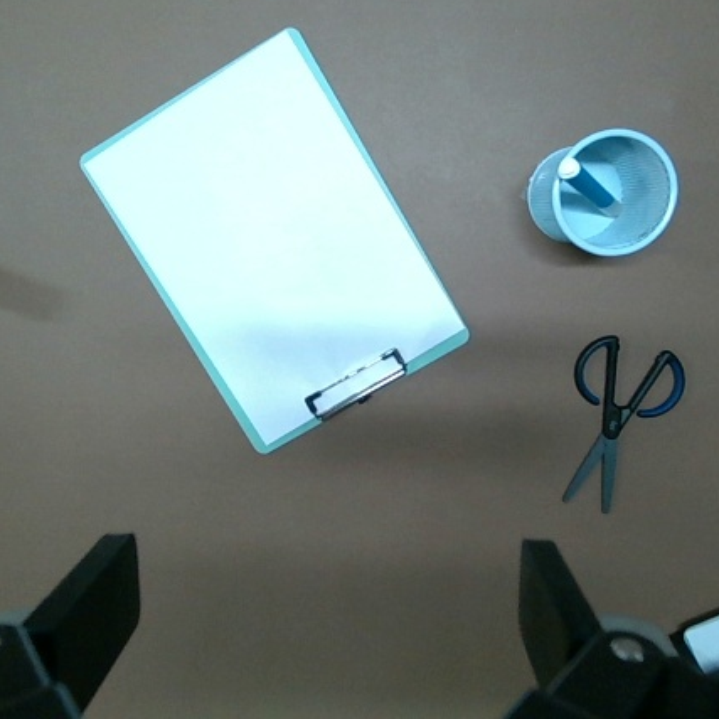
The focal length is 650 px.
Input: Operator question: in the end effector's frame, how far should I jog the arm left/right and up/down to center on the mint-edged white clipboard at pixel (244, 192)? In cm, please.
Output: Shift 10.1 centimeters to the left and 12.1 centimeters up.
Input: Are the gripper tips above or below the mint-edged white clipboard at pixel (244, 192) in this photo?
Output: In the photo, the gripper tips are below the mint-edged white clipboard at pixel (244, 192).
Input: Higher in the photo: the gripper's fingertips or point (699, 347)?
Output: In the photo, point (699, 347) appears higher than the gripper's fingertips.
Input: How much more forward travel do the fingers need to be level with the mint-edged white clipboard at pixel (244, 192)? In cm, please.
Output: Close to 42.0 centimeters.
